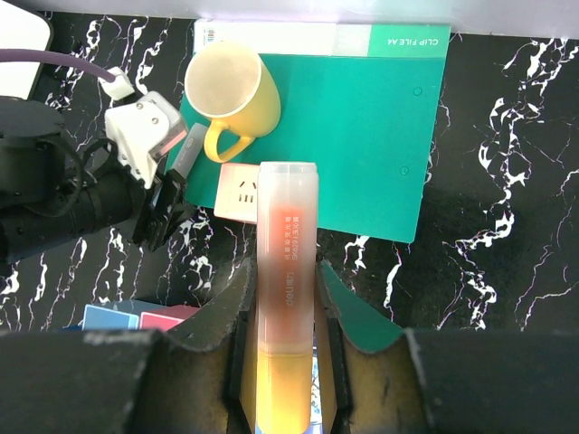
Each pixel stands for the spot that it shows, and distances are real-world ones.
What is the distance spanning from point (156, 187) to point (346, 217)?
20.0 centimetres

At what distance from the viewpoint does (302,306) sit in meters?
0.140

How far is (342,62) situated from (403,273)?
0.250 meters

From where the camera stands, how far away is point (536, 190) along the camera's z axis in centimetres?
35.8

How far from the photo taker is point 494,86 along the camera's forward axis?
14.85 inches

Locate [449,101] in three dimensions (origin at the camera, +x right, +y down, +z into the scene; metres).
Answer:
(0.172, -0.131, 0.387)

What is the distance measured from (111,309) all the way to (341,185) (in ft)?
0.943

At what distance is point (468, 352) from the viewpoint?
33 millimetres

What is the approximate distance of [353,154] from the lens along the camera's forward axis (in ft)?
1.302

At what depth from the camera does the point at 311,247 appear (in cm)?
14.1

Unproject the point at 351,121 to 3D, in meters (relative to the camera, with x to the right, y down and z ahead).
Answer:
(0.066, -0.112, 0.400)

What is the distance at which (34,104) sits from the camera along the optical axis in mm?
247

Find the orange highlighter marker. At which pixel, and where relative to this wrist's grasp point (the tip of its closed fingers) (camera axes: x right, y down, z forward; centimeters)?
[288, 203], offset (0.0, -2.6, -1.3)

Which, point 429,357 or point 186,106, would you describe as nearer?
point 429,357

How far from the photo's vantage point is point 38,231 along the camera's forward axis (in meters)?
0.269

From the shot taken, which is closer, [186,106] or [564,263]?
[564,263]

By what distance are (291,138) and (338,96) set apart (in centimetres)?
7.3

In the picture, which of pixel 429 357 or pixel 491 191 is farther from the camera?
pixel 491 191
